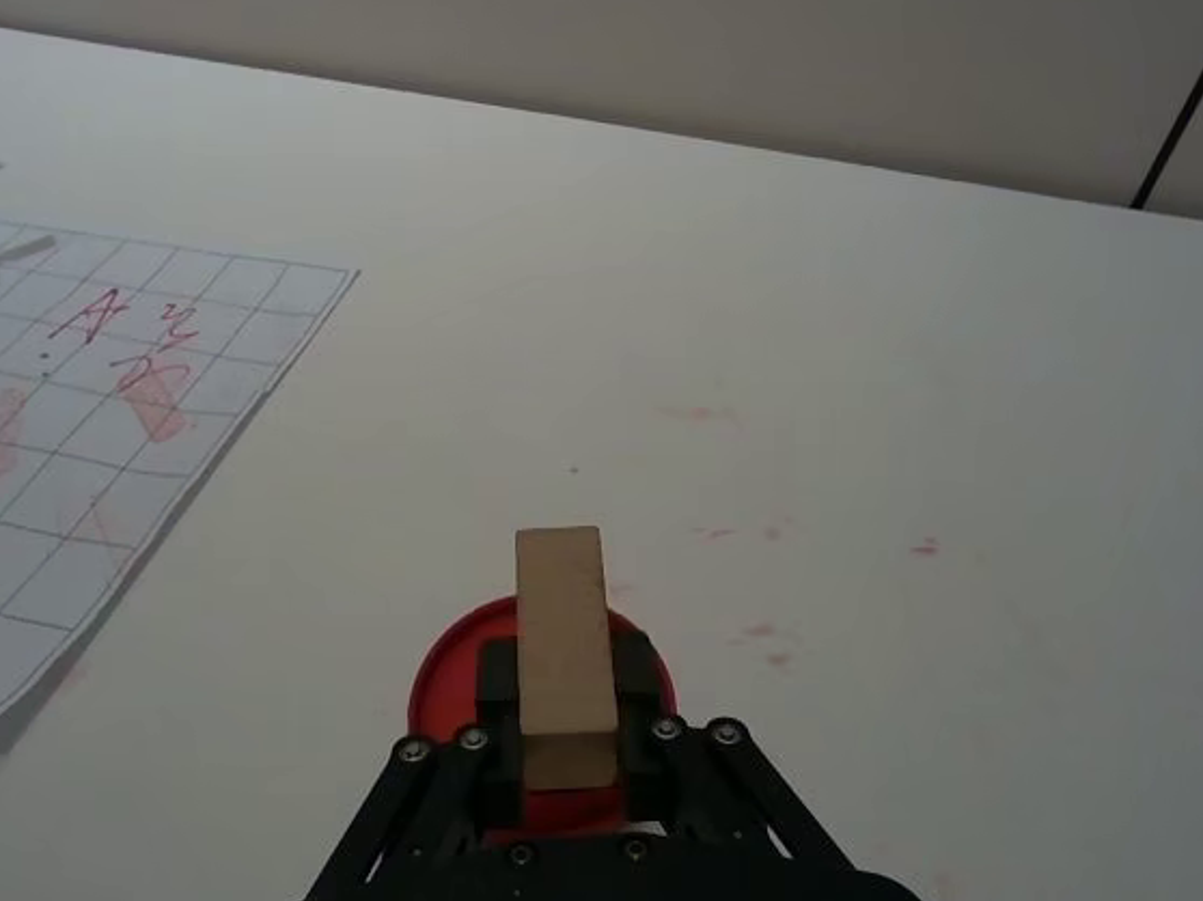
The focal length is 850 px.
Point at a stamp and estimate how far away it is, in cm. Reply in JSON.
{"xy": [563, 656], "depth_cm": 16.1}
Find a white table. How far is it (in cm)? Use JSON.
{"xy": [824, 356], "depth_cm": 30.6}
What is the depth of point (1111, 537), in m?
0.25
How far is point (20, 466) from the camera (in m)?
0.27
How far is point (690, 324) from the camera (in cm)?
32.0
